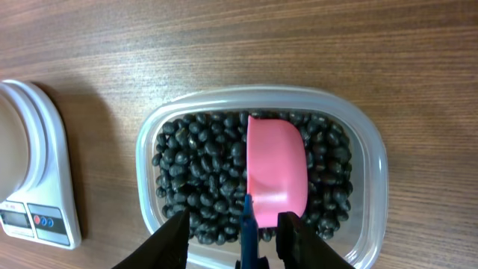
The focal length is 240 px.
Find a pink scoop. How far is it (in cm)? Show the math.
Position in the image: (276, 152)
Opposite edges: (247, 172), (306, 171)
Apparent size = sqrt((306 - 247)^2 + (172 - 171)^2) = 59 px
Physical size ≈ 3.6 cm
Depth = focal length * physical size / apparent size = 240 * 3.6 / 59 = 14.6 cm
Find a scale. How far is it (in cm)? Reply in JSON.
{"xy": [39, 219], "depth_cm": 31.8}
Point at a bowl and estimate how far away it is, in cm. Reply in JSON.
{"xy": [355, 242], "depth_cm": 13.8}
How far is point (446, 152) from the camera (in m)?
0.172
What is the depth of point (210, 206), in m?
0.171
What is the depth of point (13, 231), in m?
0.349
